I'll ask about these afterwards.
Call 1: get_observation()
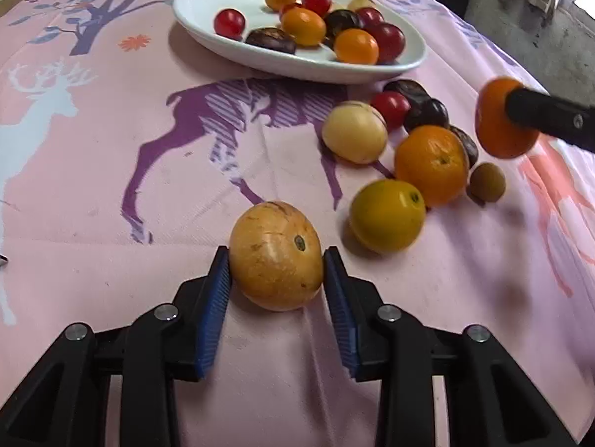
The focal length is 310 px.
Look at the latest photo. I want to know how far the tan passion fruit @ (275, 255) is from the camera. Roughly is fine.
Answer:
roughly 0.11 meters
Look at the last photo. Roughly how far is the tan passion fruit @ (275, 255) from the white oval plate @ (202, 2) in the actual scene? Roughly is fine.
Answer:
roughly 0.29 meters
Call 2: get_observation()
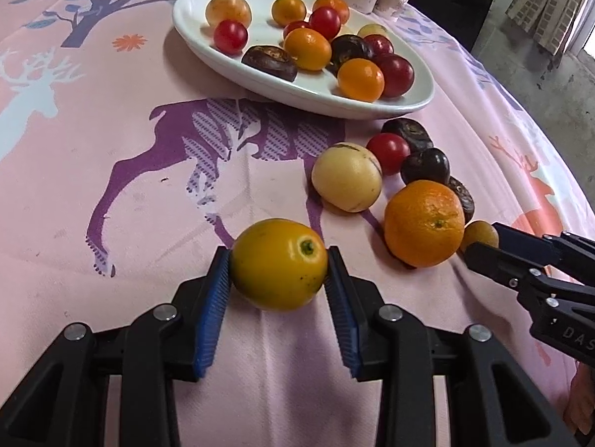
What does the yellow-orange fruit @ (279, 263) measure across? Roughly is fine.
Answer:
roughly 0.04 meters
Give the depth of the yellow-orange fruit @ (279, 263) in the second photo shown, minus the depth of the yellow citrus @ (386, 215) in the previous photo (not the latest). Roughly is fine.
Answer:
-0.03 meters
